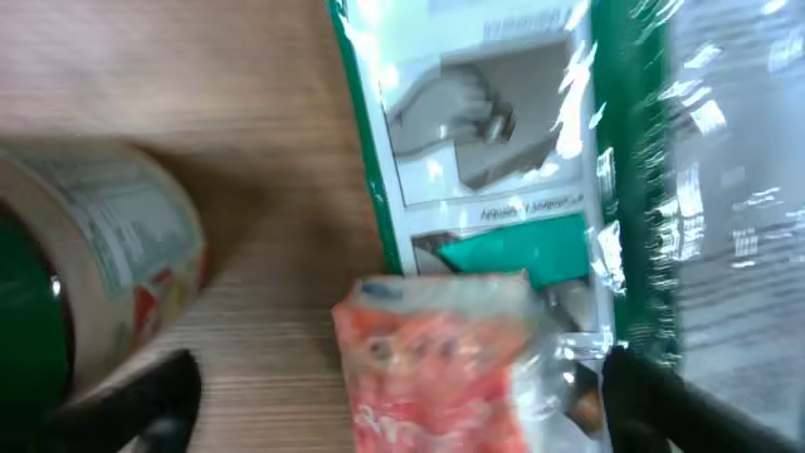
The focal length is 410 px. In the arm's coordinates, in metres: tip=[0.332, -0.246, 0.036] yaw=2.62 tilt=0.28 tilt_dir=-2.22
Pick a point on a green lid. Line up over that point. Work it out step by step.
Green lid: at (34, 363)
Where the gripper would land: (398, 345)
Error right in the picture ≈ -0.064 m
Error up in the picture ≈ 0.014 m (measured in the arm's xy plane; from this camera angle, the point appears below the landing spot)
Picture right, in the arm's axes = (cos(yaw), sin(yaw)) = (cos(2.62), sin(2.62)) = (-0.867, 0.498)
Picture up, in the arm's axes = (-sin(yaw), cos(yaw)) = (-0.498, -0.867)
Move = error right × picture right + error up × picture up = -0.064 × (-0.867, 0.498) + 0.014 × (-0.498, -0.867) = (0.049, -0.044) m
Target = tip + move = (0.332, -0.246) + (0.049, -0.044) = (0.381, -0.290) m
Distance to move = √(0.049² + (-0.044)²) = 0.066 m
Lined up to begin with (within 0.02 m)? 0.066 ≥ 0.02, so no
